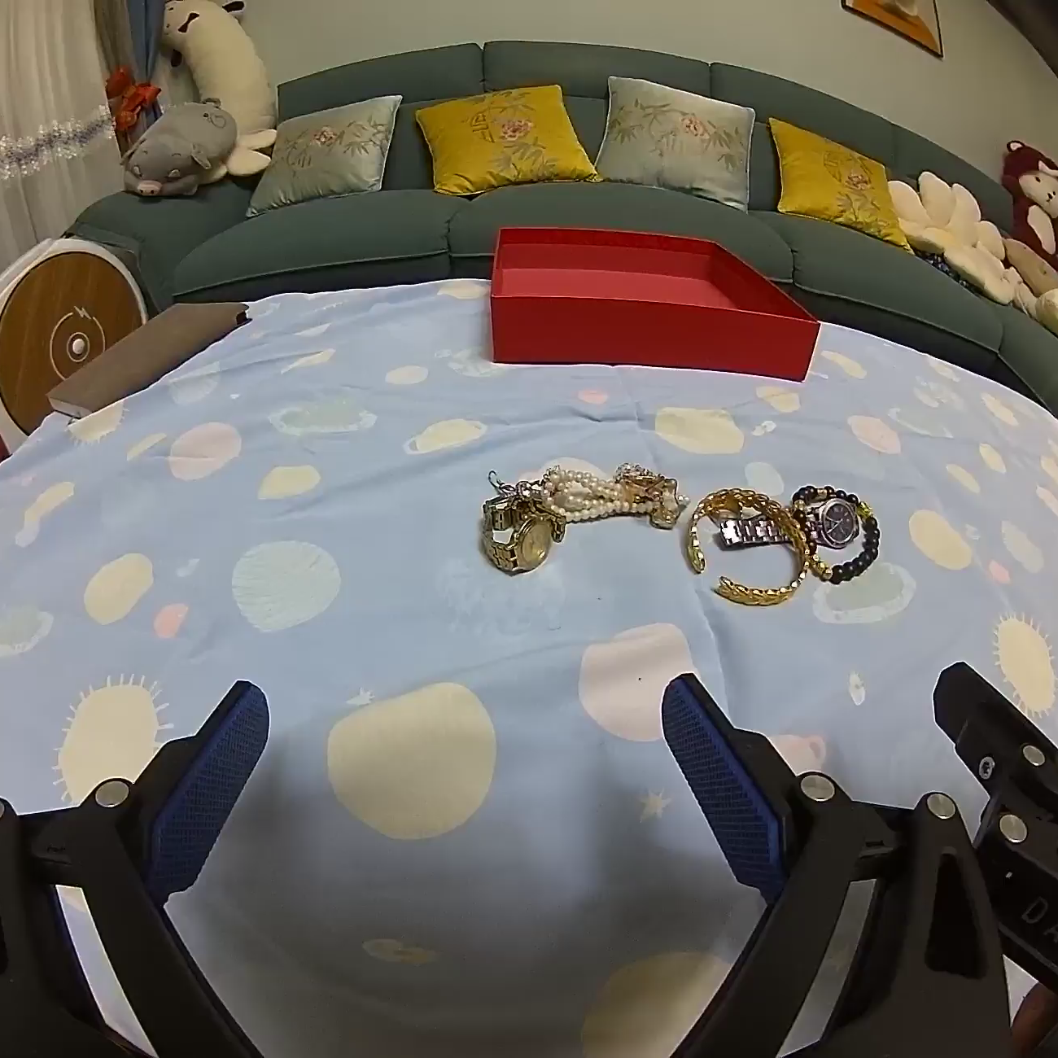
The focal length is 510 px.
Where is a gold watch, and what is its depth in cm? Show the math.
Location: (531, 526)
Endpoints: (483, 512), (548, 554)
Span in pixels = √((548 − 483)² + (554 − 512)²) = 77 px
Physical span ≈ 3.3 cm
Depth = focal length × physical span / span in pixels = 510 × 3.3 / 77 = 21.9 cm
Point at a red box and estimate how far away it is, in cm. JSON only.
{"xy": [735, 317], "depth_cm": 27.9}
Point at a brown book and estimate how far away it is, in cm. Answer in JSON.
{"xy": [179, 332], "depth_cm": 42.6}
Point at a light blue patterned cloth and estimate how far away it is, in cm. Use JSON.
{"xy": [468, 850], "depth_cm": 13.1}
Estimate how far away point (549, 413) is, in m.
0.280
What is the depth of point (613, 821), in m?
0.132
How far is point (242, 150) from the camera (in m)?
1.050
